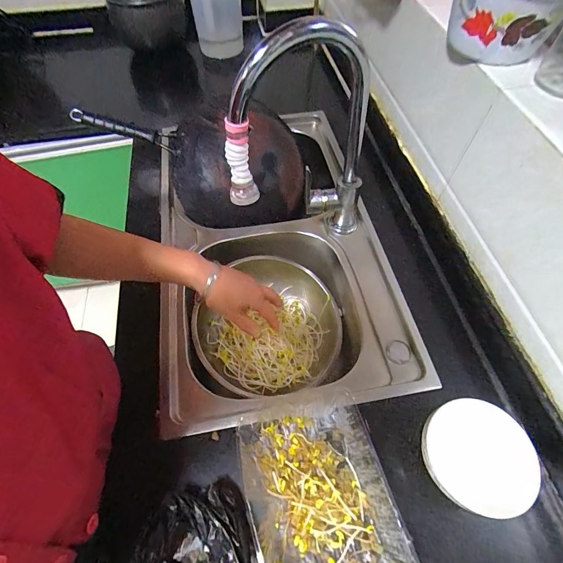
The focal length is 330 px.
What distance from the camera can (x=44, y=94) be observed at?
1.057m

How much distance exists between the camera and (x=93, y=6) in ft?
3.308

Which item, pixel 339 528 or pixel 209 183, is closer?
pixel 339 528

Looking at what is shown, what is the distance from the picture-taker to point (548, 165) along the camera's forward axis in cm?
38.1

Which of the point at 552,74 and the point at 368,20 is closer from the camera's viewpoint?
the point at 552,74

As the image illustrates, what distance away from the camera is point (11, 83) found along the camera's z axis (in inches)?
39.72

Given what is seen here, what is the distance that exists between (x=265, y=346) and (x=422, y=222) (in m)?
0.390

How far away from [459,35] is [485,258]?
324mm

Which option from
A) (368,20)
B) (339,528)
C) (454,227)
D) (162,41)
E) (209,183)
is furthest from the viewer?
(162,41)

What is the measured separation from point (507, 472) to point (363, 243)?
40.2 cm

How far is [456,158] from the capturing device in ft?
1.862

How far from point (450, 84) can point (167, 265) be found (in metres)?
0.564

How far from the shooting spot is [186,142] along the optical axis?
67.3cm

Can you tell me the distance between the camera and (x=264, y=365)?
24.64 inches

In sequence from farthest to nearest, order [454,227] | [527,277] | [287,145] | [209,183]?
[287,145] → [209,183] → [454,227] → [527,277]

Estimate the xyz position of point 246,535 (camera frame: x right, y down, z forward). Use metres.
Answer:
(-0.040, 0.287, 0.372)

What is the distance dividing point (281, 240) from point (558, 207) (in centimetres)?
44.3

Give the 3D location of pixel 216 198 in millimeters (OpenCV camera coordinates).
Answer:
(-134, -169, 673)

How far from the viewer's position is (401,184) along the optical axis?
27.57 inches

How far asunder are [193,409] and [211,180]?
432 mm

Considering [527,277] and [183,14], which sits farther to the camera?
[183,14]

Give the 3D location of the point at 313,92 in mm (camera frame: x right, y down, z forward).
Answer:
(123, -733, 1276)

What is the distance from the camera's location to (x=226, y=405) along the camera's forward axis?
0.489m
